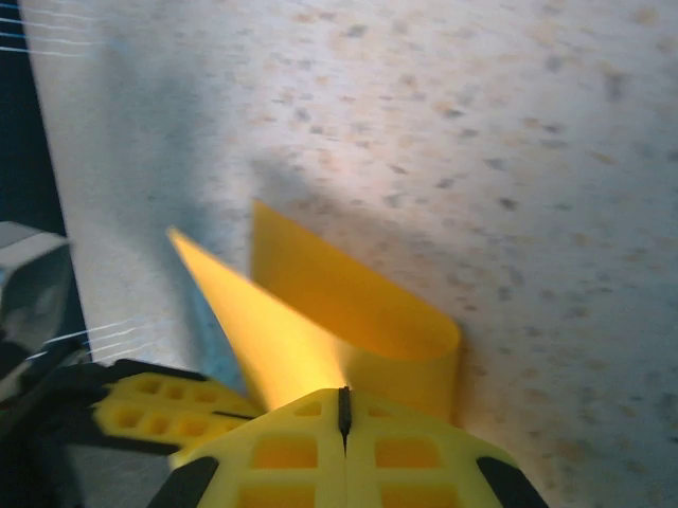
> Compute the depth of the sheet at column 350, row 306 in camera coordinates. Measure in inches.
It's about 4.5 inches away.
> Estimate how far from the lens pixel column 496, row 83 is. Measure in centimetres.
Maybe 7.0 centimetres.
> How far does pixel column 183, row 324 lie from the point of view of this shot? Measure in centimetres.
23.7 centimetres.
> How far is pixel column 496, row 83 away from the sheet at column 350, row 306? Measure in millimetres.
~67 millimetres
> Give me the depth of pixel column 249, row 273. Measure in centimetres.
15.8 centimetres or so.
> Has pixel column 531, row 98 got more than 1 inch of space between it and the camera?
yes
